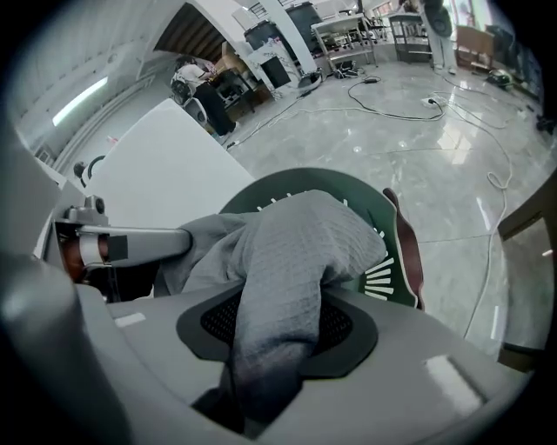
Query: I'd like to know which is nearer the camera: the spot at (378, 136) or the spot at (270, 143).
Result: spot at (378, 136)
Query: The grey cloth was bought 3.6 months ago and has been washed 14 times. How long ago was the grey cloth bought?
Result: The grey cloth was bought 3.6 months ago.
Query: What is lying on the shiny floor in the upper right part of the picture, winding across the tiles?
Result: White and black cables
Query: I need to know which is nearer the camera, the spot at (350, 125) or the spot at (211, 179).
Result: spot at (211, 179)
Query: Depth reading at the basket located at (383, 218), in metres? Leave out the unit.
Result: 0.144
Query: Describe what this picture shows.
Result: A wide-angle view from a gripper shows a grey cloth draped over a dark green basket, with a white surface to the left and a shiny tiled room with cables and people in the background.
